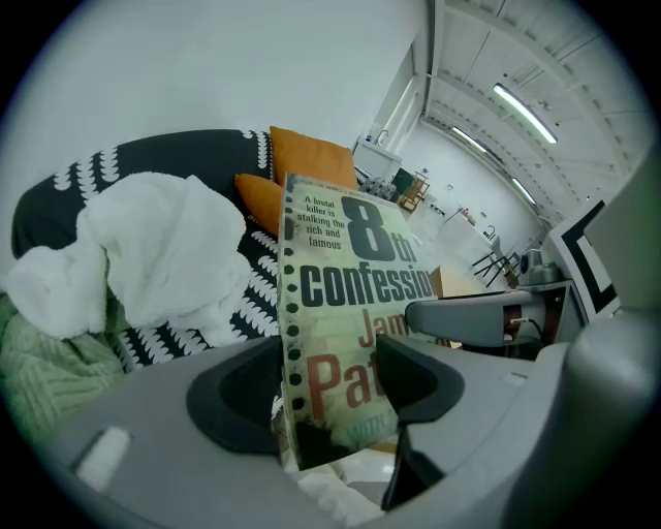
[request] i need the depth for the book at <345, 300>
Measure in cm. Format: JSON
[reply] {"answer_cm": 10.3}
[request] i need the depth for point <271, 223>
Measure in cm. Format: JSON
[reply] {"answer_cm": 41.6}
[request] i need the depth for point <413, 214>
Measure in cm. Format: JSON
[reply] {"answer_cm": 304.6}
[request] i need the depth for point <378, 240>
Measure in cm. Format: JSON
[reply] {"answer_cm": 13.3}
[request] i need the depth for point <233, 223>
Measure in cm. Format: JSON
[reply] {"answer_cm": 27.0}
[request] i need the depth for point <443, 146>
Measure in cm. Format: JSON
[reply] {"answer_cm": 369.5}
